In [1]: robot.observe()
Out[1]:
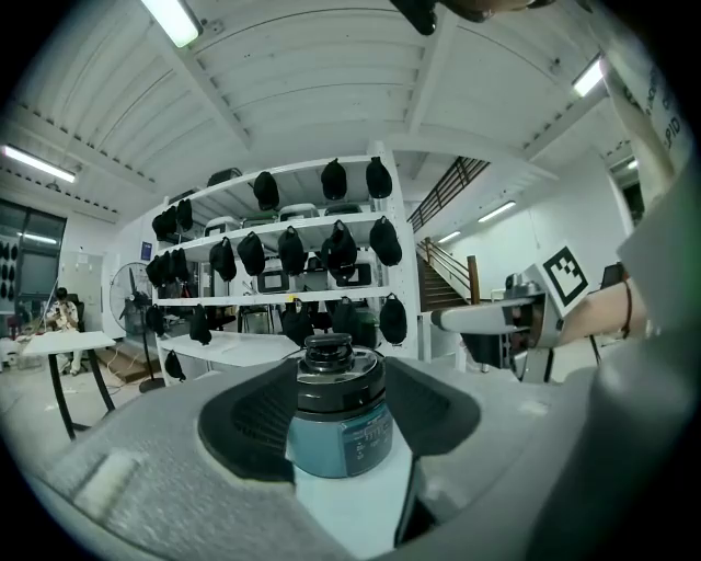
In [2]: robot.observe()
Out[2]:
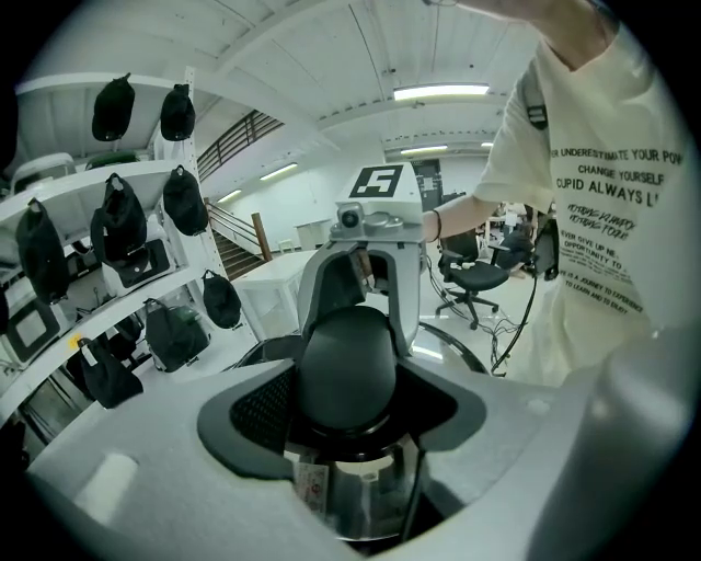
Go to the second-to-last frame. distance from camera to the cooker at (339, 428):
0.2 metres
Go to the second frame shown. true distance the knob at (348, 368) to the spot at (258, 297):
1.4 metres
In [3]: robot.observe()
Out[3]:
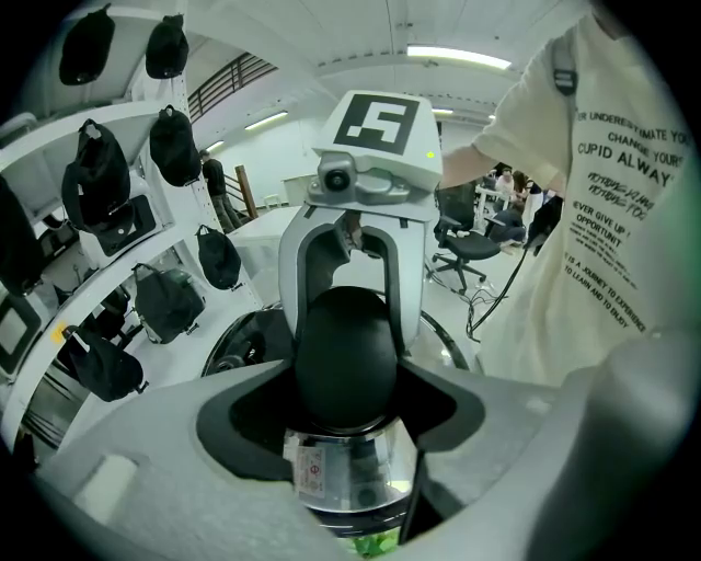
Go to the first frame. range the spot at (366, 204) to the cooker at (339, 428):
1.6 metres
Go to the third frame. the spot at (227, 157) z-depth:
3.4 metres
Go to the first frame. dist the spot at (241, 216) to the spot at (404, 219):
1.6 metres
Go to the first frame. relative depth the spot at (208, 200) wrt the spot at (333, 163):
0.2 metres
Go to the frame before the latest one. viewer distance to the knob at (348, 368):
0.1 metres
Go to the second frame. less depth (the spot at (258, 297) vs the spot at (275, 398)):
the spot at (275, 398)
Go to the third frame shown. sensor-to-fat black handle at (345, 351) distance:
0.1 metres
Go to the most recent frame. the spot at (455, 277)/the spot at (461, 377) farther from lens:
the spot at (455, 277)
